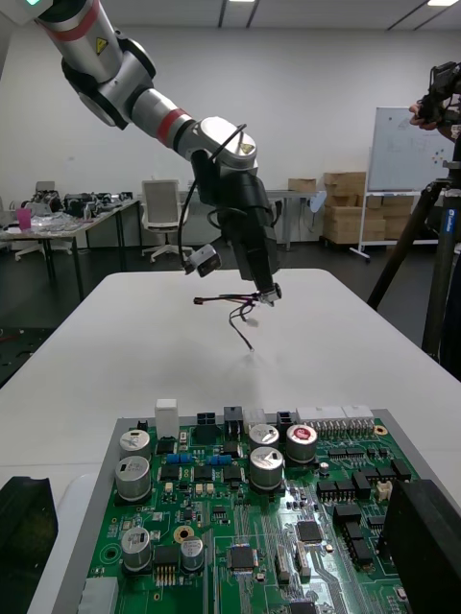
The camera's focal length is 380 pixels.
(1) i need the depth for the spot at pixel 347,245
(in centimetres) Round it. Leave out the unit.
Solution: 501
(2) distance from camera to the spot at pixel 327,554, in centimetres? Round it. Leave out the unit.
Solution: 17
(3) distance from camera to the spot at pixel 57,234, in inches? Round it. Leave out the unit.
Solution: 89
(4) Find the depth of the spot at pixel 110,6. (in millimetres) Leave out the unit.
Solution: 3874
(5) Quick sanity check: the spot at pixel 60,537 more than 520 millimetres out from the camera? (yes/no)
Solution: No
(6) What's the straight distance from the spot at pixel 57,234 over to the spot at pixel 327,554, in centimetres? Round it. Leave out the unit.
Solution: 240
